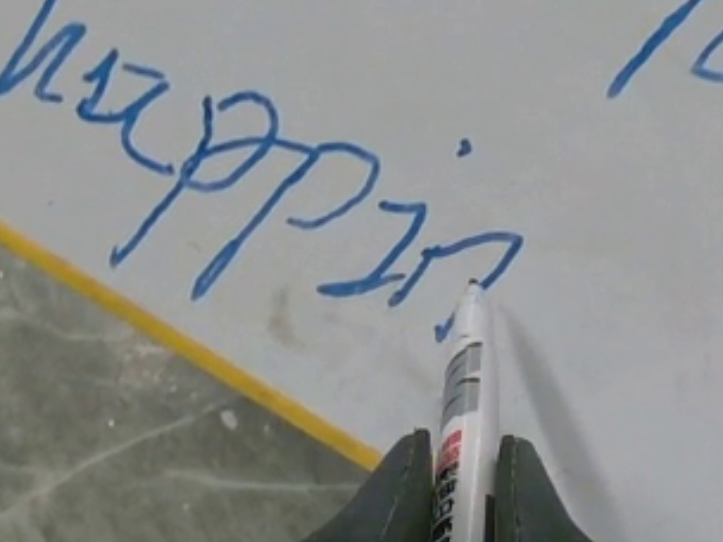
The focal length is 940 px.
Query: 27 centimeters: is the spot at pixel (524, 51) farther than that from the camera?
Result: no
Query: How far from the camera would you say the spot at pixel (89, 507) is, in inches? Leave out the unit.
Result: 15.1
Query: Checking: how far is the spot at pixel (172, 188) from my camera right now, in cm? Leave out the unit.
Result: 24.3
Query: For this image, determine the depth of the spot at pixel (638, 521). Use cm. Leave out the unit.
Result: 22.6
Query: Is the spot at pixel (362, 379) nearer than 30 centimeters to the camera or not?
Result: yes
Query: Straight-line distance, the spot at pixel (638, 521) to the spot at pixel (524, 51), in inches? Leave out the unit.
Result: 4.7
